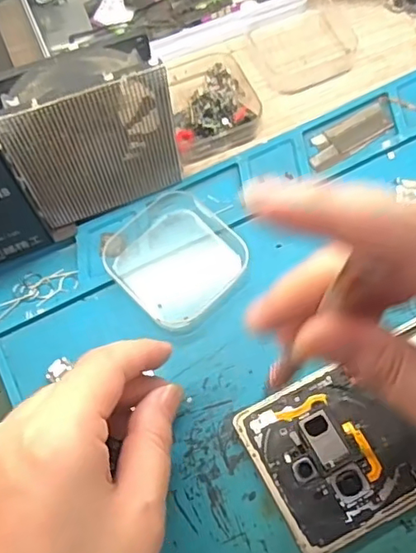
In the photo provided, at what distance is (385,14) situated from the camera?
0.389m

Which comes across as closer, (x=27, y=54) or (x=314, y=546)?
(x=314, y=546)

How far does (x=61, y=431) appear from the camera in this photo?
0.578 ft

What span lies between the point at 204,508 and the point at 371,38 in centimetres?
31.7

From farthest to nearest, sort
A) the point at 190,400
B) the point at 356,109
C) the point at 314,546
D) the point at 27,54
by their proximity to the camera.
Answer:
the point at 27,54 → the point at 356,109 → the point at 190,400 → the point at 314,546

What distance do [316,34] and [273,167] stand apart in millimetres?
117

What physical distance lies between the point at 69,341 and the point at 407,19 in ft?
1.009

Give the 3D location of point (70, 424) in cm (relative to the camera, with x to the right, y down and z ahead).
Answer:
(-4.6, 5.0, 17.9)

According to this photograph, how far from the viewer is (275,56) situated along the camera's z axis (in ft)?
1.223

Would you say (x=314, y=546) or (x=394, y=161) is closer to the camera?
(x=314, y=546)

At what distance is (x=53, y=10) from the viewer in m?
0.406

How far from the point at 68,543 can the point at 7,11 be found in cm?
37.4

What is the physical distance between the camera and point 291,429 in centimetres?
25.4

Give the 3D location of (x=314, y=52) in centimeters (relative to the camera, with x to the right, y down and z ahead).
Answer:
(7.1, -14.6, 37.7)

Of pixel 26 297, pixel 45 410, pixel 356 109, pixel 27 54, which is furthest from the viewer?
pixel 27 54

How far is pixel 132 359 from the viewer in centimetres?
22.2

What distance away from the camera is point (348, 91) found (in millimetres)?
363

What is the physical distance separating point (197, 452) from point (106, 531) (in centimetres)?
9.3

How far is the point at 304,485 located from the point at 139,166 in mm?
187

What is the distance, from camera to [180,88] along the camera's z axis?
0.367 meters

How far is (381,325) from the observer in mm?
163

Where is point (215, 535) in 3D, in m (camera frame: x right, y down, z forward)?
(0.003, 0.120, 0.242)

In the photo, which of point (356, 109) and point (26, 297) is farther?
point (356, 109)
